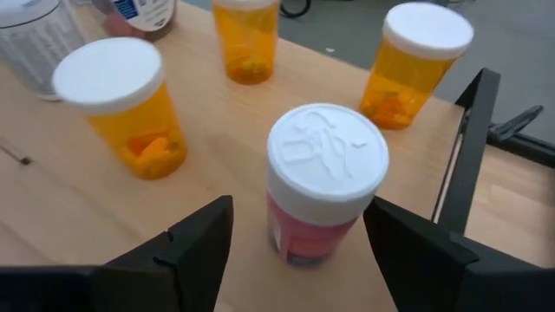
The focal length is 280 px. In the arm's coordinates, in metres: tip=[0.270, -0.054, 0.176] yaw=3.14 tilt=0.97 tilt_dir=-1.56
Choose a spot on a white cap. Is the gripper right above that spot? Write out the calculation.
White cap: at (328, 156)
Where the gripper would land: (302, 205)
Gap right in the picture ≈ 0.006 m
Gap up in the picture ≈ 0.001 m
Picture right, in the arm's axes = (cos(yaw), sin(yaw)) = (cos(3.14), sin(3.14)) = (-1.000, 0.002)
Picture up, in the arm's axes = (-sin(yaw), cos(yaw)) = (-0.002, -1.000)
Move = gap right · picture right + gap up · picture up = 0.006 · (-1.000, 0.002) + 0.001 · (-0.002, -1.000) = (-0.006, -0.001) m
Target = tip + move = (0.270, -0.054) + (-0.006, -0.001) = (0.264, -0.055) m
Length of the move = √((-0.006)² + (-0.001)²) = 0.006 m
Lined up (within 0.02 m)? 0.006 < 0.02, so yes
